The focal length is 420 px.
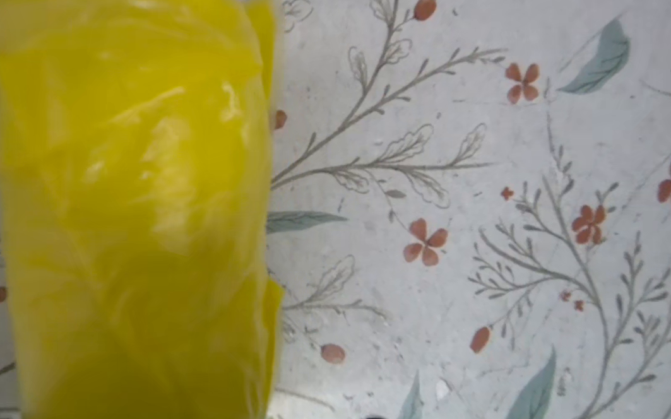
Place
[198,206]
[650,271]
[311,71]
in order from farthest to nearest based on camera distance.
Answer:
[650,271]
[311,71]
[198,206]

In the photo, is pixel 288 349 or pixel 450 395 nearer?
pixel 288 349

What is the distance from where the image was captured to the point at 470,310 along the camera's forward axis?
14.4 cm

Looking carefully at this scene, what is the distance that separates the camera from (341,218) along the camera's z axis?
0.125 metres

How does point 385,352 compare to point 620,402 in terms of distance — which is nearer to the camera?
point 385,352

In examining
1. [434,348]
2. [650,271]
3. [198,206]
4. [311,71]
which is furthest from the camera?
[650,271]

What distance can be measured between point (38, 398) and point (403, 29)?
12.2 centimetres

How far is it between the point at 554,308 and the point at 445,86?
73mm

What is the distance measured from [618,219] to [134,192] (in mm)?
149

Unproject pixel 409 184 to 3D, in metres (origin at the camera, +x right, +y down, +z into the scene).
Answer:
(0.019, -0.007, 0.132)

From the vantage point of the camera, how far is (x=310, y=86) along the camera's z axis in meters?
0.117

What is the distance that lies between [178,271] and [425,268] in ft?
0.267

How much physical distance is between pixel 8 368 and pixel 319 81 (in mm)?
108

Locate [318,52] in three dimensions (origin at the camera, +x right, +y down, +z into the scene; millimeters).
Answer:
(-5, -39, 117)

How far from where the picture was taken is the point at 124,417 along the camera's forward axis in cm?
7.1

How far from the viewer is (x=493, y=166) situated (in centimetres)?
14.3

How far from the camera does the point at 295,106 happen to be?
0.116 metres

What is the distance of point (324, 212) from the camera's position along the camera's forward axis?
0.122m

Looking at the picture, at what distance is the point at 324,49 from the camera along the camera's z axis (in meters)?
0.118

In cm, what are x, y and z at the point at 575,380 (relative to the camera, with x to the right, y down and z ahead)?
(6.9, 5.0, 16.2)

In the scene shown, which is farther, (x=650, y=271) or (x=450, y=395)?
(x=650, y=271)

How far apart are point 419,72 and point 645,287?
0.098 m

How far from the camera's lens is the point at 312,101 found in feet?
0.387
